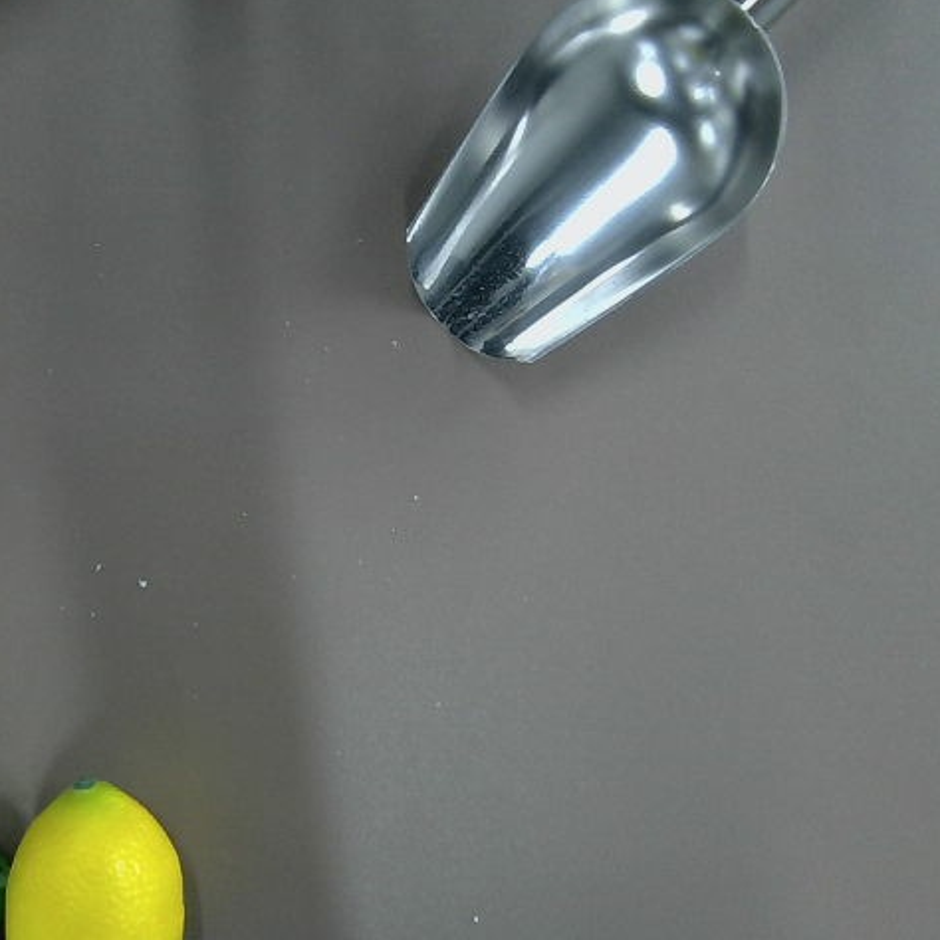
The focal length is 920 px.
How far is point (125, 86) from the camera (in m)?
0.36
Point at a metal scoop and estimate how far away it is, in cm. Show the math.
Pixel: (609, 177)
Edges: (518, 63), (712, 241)
Span in pixels = √((712 − 518)² + (241 − 63)²) = 263 px
True span ≈ 9.5 cm
Distance = focal length × true span / span in pixels = 920 × 9.5 / 263 = 33.2 cm
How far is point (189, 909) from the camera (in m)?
0.39
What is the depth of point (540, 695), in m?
0.38
